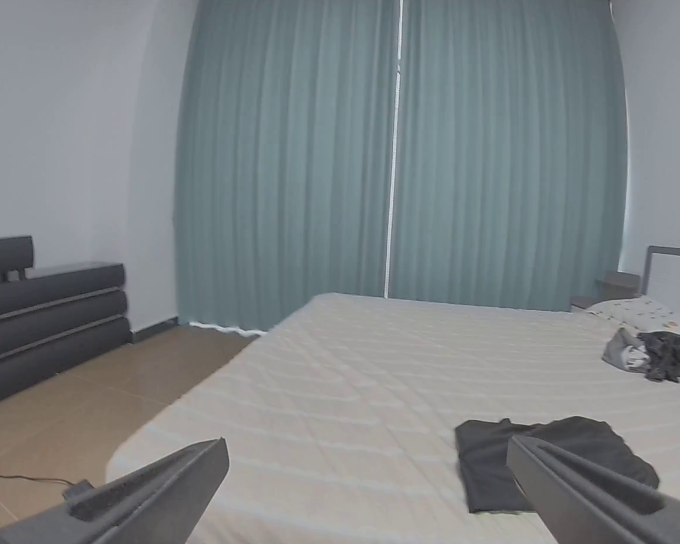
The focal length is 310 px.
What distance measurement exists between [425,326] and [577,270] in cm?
145.5

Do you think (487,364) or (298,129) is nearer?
(487,364)

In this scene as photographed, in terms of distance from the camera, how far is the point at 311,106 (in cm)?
197.1

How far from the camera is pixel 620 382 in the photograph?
2.014 feet

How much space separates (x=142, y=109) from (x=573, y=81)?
2.980 meters

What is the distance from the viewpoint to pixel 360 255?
2030mm

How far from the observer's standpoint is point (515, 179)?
1771mm

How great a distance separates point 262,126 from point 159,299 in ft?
4.807

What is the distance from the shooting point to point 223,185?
2.146 metres

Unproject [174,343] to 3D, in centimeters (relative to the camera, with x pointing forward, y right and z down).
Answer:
(194.7, -114.9, 47.5)

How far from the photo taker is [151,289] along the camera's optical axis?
2.070 m

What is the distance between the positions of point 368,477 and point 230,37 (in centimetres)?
283.6

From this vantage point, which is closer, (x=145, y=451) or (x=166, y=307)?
(x=145, y=451)

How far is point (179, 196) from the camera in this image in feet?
7.289

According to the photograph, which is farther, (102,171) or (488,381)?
(102,171)

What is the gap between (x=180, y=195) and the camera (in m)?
2.221

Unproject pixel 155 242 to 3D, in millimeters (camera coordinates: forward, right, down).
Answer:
(2094, -1363, -234)

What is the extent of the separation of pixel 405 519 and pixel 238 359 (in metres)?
0.565

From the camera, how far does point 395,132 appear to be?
188.7cm

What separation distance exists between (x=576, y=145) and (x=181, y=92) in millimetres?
2945

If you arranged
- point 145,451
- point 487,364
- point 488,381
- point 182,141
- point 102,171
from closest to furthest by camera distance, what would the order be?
point 145,451 < point 488,381 < point 487,364 < point 102,171 < point 182,141

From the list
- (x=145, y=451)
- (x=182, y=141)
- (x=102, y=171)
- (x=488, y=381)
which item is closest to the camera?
(x=145, y=451)

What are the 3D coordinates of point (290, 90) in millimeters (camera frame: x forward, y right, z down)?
(1982, -360, -1273)
